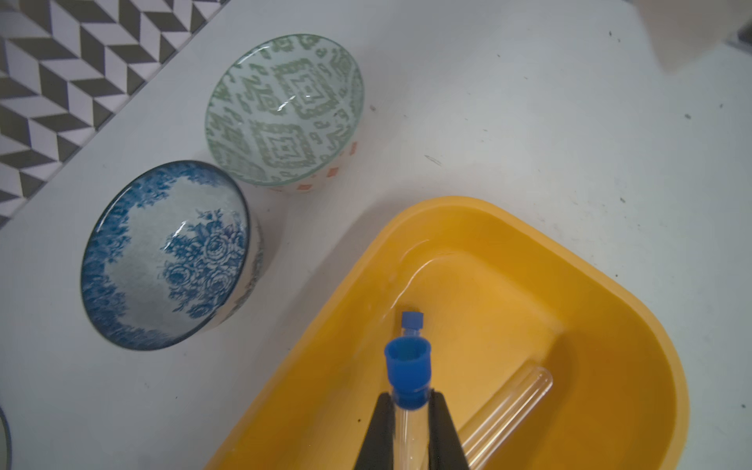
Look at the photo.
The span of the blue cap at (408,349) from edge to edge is 1.3 cm.
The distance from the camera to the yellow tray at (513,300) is 18.1 cm.
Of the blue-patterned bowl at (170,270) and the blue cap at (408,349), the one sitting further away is the blue-patterned bowl.
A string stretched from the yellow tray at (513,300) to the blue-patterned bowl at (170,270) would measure 25.6 cm.
